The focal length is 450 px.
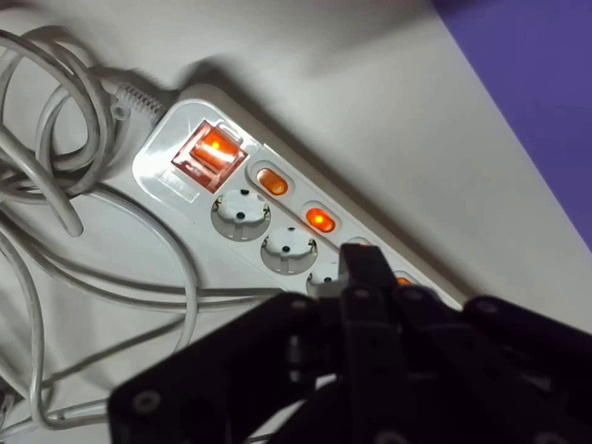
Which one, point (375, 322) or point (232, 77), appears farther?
point (232, 77)

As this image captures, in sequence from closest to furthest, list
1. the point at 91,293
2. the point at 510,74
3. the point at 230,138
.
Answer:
the point at 230,138 → the point at 510,74 → the point at 91,293

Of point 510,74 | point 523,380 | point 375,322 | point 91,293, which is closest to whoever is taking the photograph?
point 523,380

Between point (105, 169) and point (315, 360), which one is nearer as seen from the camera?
point (315, 360)

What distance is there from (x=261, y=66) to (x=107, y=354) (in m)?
0.29

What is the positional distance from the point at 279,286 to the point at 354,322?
232mm

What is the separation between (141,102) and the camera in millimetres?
281

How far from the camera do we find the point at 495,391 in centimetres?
8.3

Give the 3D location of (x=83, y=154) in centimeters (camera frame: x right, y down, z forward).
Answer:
(-14.1, -4.5, 29.6)

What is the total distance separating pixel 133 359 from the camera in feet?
1.34

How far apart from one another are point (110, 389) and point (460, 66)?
40.9 centimetres

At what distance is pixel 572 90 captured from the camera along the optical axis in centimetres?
30.1

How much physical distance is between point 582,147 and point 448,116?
0.324 feet

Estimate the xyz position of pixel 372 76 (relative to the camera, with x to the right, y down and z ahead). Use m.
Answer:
(0.048, -0.093, 0.291)

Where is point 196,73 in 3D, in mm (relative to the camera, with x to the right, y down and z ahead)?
(-63, -95, 286)

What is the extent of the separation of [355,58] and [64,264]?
0.881 ft

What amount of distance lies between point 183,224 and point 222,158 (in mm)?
86

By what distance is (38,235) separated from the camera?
339 mm

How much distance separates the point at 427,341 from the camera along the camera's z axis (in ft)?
0.34

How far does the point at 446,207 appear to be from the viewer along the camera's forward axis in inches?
13.39

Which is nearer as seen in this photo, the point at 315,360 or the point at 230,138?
the point at 315,360

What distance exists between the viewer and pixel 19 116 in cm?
29.2

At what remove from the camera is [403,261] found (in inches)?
12.61
